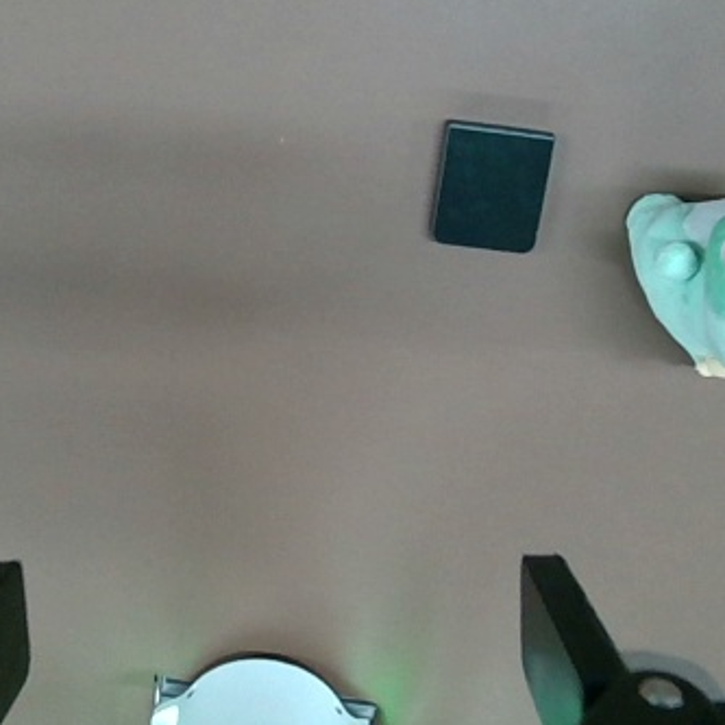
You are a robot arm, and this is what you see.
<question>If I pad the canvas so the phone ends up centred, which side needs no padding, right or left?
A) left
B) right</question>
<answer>A)</answer>
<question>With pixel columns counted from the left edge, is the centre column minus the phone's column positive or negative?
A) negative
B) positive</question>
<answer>A)</answer>
